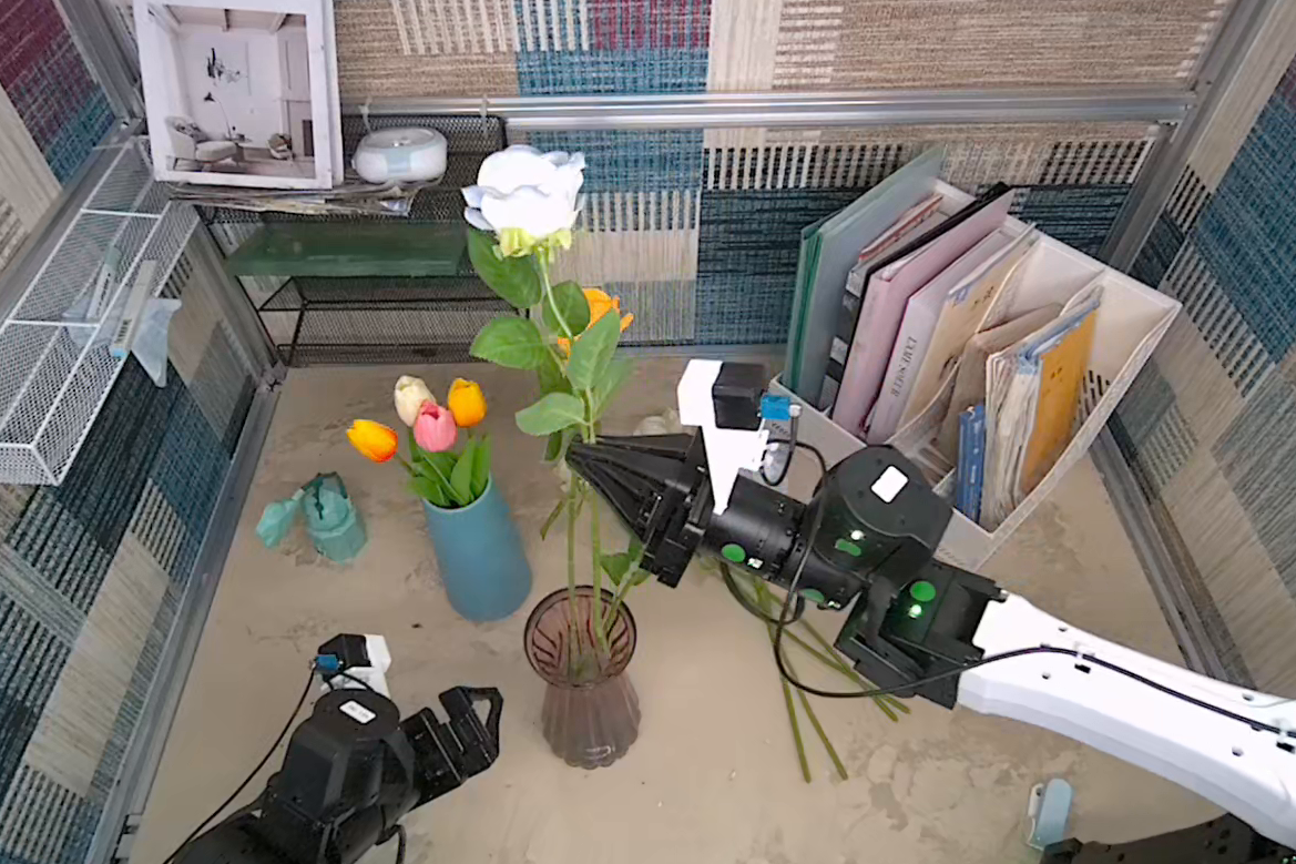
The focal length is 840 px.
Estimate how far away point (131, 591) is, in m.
0.933
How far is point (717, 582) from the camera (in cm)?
98.9
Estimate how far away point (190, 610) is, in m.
1.034
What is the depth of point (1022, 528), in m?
1.042
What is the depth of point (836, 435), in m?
1.027
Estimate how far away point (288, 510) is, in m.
0.848
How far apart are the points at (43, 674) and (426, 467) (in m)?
0.425
